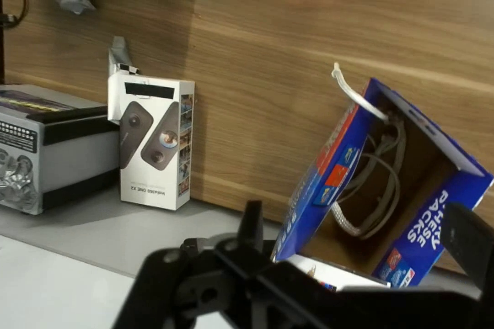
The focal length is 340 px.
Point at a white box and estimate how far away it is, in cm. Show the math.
Pixel: (151, 101)
Edge pixels: (146, 205), (152, 77)
Size in the image = sqrt((152 - 146)^2 + (205 - 77)^2) = 128 px
Actual size ≈ 23.6 cm
Depth = focal length * actual size / size in the image = 340 * 23.6 / 128 = 62.7 cm
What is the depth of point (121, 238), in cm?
53.7
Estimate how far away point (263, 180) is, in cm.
64.2
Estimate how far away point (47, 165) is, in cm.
48.9
